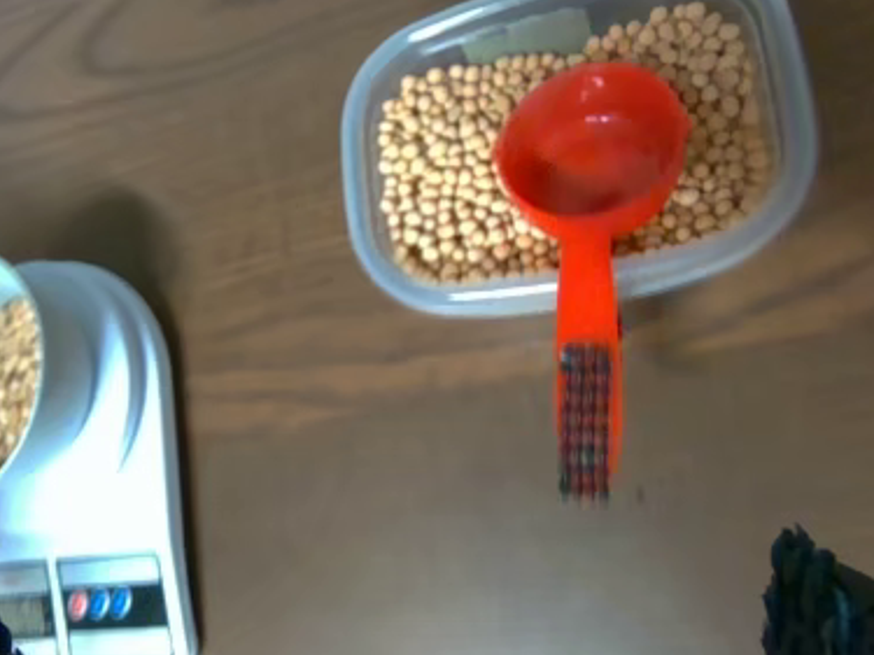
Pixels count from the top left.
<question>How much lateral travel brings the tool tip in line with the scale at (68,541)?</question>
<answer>left 155 mm</answer>
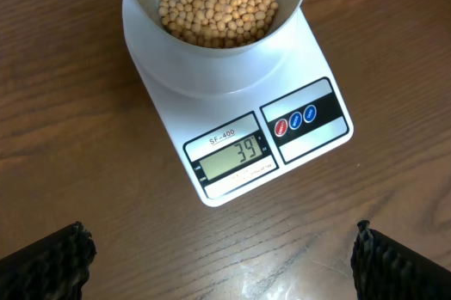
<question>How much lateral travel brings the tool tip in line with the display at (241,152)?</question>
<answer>right 14 mm</answer>
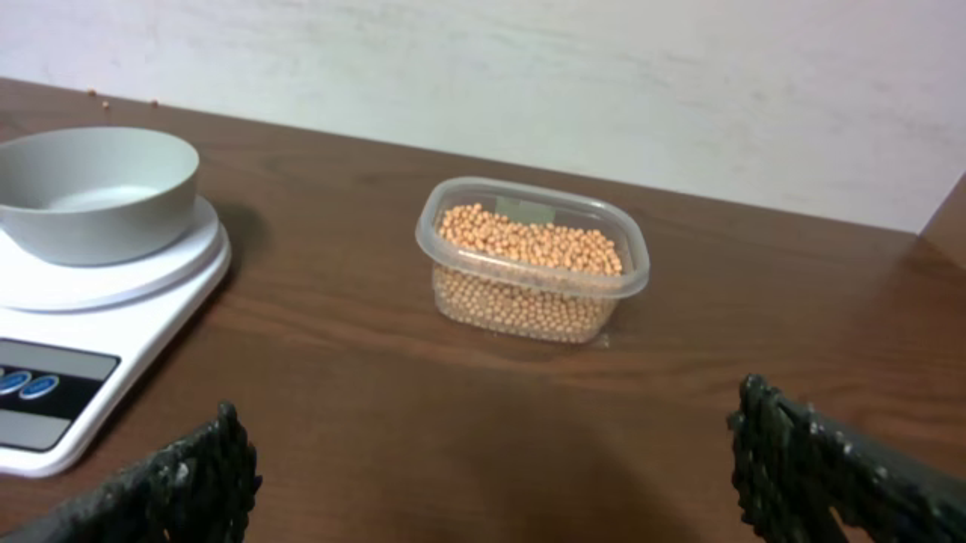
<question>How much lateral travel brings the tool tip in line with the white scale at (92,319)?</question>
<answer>left 225 mm</answer>
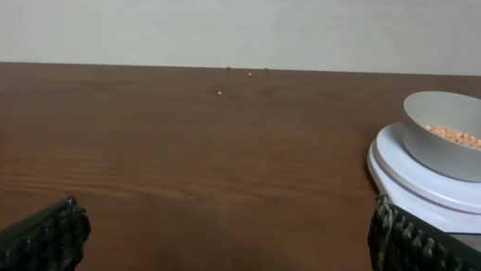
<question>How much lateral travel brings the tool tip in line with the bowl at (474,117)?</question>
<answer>right 281 mm</answer>
